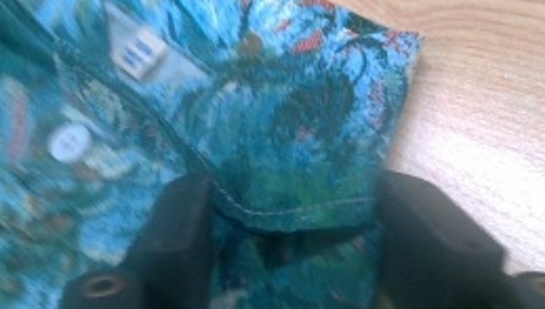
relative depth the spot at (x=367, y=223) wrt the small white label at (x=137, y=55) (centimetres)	-4.4
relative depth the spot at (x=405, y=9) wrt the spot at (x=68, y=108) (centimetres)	-2.3
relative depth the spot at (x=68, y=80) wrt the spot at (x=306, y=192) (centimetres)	5.0
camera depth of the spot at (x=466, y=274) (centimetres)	6.6
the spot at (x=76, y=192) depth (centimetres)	13.0
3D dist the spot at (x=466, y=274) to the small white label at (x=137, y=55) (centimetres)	10.7
